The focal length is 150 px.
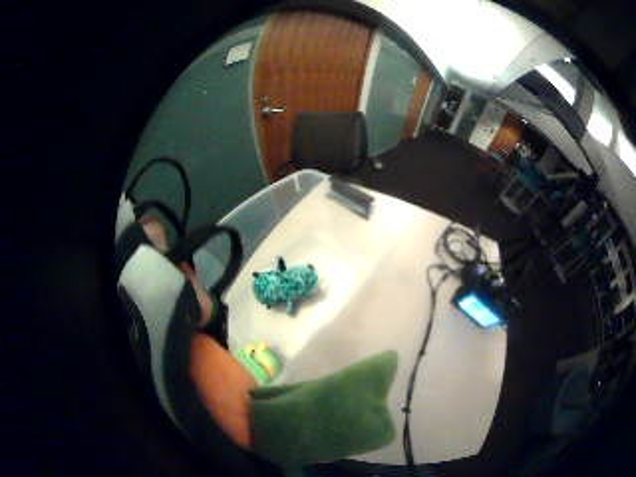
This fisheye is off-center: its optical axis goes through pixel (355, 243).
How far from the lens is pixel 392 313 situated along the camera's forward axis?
35.0 centimetres

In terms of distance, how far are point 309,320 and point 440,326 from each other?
0.340m

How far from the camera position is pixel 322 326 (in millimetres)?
314

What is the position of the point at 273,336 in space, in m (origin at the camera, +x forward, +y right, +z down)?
(0.291, -0.197, 0.222)

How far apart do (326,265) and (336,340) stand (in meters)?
0.192

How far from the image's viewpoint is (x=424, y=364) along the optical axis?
0.922ft

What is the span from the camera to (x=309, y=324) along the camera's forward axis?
31.1 centimetres

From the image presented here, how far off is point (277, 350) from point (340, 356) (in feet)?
0.490

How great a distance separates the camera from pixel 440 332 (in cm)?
32.9

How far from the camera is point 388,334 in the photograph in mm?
317

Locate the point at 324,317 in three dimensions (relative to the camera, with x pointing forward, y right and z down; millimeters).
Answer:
(325, -72, 171)

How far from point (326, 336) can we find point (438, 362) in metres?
0.293

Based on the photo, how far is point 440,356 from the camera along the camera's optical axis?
0.964 ft

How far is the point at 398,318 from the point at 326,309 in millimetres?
178

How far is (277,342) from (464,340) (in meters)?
0.489

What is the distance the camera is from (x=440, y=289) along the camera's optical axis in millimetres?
399

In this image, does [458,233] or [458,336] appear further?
[458,233]

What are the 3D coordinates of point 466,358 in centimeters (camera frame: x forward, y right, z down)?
(28.2, 30.8, 32.2)

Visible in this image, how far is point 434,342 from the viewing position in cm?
31.5
